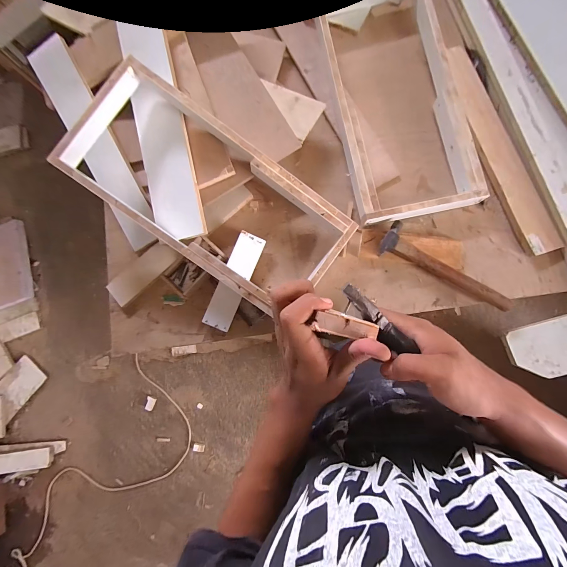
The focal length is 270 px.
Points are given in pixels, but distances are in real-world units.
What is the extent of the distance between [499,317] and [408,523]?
143.2 cm

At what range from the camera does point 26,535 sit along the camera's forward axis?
1.242 meters

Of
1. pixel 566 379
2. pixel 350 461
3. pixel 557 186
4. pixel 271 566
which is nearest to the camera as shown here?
pixel 271 566

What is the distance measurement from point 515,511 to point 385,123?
777 millimetres

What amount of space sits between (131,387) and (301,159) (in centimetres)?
133.4

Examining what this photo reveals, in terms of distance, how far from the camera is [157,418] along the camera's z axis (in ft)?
4.374

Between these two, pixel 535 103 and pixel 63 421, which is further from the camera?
pixel 63 421

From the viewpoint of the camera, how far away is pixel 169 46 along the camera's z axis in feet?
2.095

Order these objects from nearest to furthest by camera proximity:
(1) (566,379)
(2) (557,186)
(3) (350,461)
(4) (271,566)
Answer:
(4) (271,566) → (3) (350,461) → (2) (557,186) → (1) (566,379)

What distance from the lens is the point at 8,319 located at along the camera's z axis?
1.331 meters

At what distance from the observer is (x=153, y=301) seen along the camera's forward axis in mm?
677

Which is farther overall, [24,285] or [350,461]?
[24,285]

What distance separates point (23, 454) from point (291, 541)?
1683 millimetres

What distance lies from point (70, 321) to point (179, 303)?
109.4 centimetres

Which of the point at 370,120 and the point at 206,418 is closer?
the point at 370,120

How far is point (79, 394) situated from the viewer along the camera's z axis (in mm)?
1334

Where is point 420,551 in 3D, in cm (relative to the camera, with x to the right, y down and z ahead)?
(9.2, 18.0, 18.4)

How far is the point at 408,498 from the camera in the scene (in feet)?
0.729

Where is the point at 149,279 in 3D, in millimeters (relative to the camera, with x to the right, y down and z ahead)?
(-337, -11, 687)

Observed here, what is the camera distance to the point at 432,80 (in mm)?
680

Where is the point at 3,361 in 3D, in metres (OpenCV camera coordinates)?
(-1.381, 0.383, 1.351)

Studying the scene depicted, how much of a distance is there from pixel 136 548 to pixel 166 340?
1.284 meters

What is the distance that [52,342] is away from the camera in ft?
4.515
